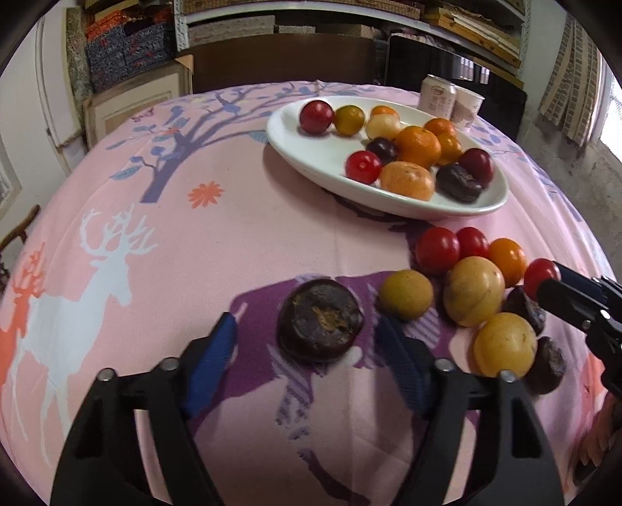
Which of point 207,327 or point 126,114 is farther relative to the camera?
point 126,114

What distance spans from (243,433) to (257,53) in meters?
1.172

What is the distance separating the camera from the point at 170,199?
18.3cm

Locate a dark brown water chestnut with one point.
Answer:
(320, 320)

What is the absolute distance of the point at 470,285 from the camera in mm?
106

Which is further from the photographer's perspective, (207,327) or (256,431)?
(207,327)

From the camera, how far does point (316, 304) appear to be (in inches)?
4.14

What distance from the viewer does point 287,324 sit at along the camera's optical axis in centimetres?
10.2

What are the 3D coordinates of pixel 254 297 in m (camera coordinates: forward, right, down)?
(0.131, -0.030, 0.023)

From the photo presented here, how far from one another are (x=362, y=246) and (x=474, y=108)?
411 millimetres

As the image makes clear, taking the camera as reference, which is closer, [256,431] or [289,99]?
[256,431]

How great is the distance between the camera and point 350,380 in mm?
105

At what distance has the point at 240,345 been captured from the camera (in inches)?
4.49

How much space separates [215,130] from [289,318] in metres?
0.276

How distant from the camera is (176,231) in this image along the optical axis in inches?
6.30

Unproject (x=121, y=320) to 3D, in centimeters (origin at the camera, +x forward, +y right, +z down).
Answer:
(11.3, -11.7, 4.0)

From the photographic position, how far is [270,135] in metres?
0.180

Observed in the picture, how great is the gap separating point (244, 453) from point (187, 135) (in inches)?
13.41
